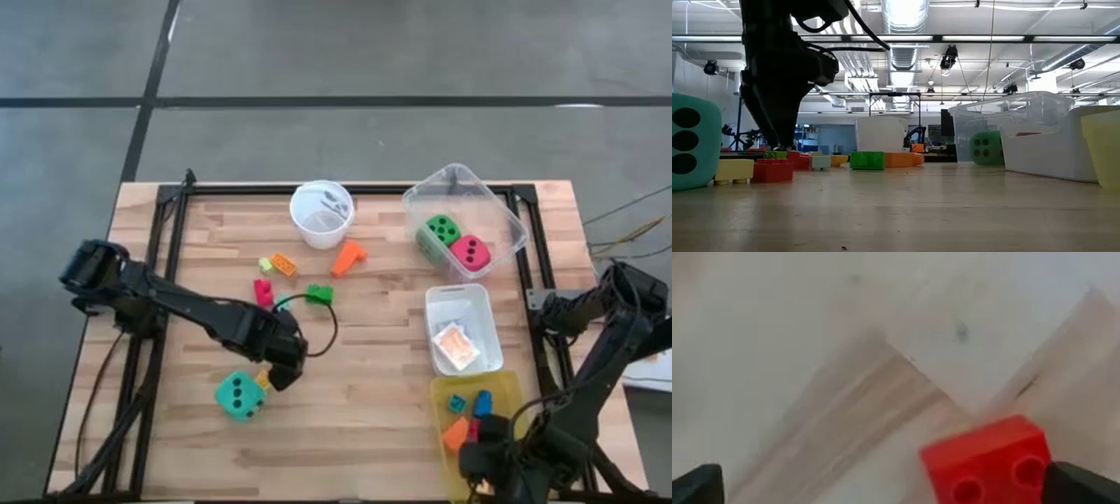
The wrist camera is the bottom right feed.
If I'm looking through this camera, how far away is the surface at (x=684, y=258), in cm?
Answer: About 13.3 cm.
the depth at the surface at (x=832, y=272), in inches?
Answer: About 5.4 in.
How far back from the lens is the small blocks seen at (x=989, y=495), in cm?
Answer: About 13.0 cm.
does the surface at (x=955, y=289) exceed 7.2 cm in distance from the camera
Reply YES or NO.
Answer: YES.
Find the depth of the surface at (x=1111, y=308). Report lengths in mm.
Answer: About 145 mm.
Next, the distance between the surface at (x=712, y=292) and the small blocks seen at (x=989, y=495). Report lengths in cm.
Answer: About 9.4 cm.
